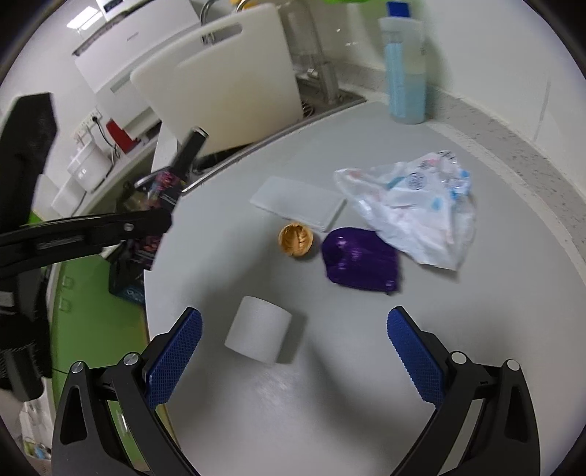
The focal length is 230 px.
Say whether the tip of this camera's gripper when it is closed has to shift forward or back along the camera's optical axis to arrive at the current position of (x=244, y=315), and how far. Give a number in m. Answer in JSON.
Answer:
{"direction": "forward", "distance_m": 0.038}

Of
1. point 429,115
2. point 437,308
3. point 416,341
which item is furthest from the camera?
point 429,115

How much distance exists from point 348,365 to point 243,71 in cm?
41.5

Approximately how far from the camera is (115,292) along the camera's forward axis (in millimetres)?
1054

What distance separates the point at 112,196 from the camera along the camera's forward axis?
1.185 metres

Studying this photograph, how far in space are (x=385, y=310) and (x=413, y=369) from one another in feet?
0.341

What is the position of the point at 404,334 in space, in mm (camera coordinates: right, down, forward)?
(50, 39, 90)

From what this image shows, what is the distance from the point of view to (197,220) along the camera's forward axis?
30.3 centimetres

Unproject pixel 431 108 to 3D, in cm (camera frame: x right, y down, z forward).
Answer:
(23.2, -24.0, 27.9)

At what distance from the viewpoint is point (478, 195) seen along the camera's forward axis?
200 mm

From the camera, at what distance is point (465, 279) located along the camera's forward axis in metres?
0.165

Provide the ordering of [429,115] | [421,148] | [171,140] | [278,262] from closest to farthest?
[278,262] → [421,148] → [429,115] → [171,140]

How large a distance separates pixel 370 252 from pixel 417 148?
19.8cm

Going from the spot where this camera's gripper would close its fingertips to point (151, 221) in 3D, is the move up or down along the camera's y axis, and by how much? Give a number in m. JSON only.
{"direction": "up", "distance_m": 0.056}

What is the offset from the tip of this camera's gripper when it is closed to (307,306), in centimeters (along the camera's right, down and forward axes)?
(1.0, 1.5, 6.9)

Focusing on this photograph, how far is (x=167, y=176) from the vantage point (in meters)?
0.150

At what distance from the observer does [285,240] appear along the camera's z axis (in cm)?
22.6

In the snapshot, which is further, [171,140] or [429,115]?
[171,140]

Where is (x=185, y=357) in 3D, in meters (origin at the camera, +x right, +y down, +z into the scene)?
(-0.049, 0.049, 0.085)

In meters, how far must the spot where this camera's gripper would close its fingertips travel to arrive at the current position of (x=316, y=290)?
0.077

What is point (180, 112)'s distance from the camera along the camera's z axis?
28.3 cm

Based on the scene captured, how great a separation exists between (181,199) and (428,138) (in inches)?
16.18

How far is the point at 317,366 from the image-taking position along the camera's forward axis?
0.169 meters

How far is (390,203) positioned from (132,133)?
46.56 inches

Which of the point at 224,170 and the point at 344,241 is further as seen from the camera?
the point at 224,170

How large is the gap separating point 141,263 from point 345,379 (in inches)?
7.16
